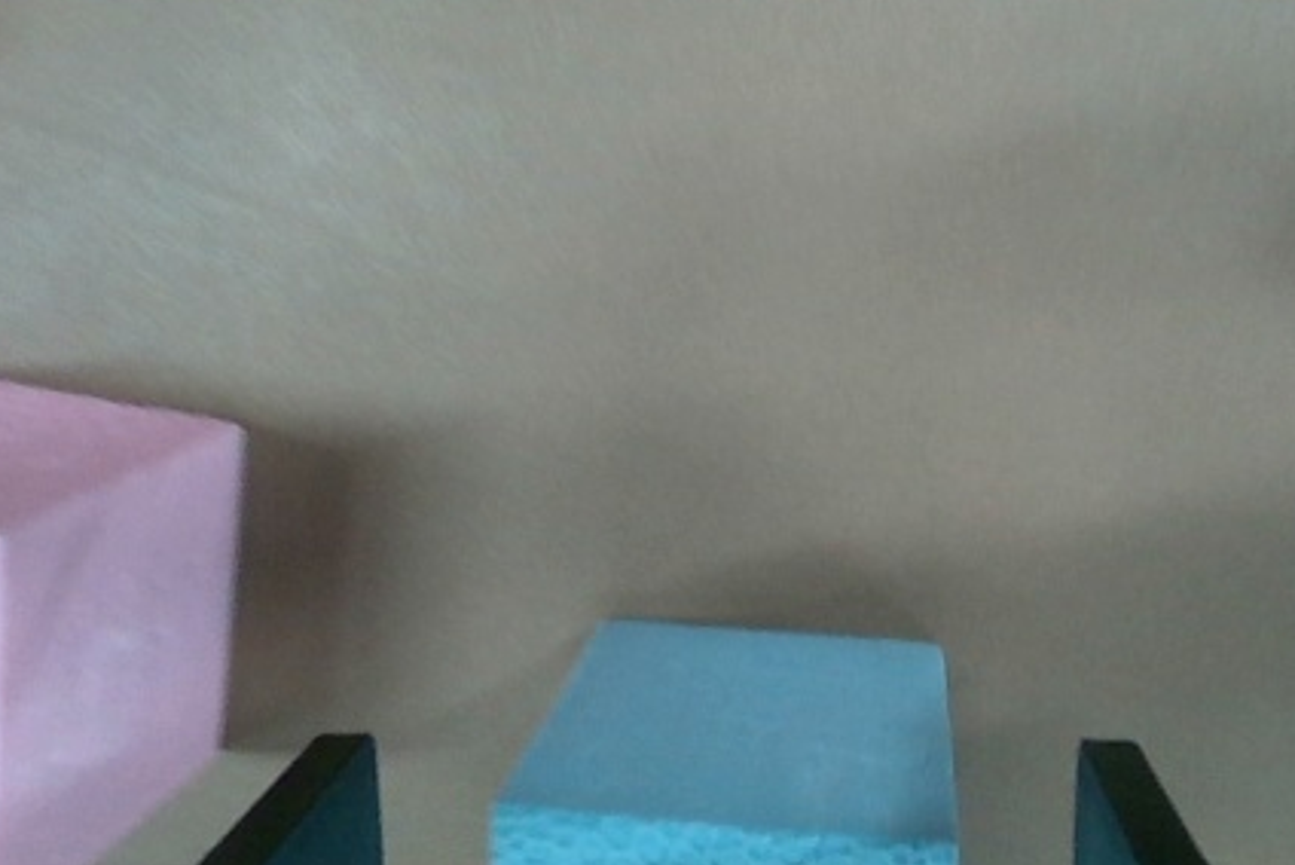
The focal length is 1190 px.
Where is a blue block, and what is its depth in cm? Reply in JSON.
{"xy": [725, 811], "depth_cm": 15.0}
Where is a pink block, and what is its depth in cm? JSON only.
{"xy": [19, 542], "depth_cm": 15.3}
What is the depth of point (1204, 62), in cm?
18.5
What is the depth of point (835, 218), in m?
0.193
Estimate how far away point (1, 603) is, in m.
0.150
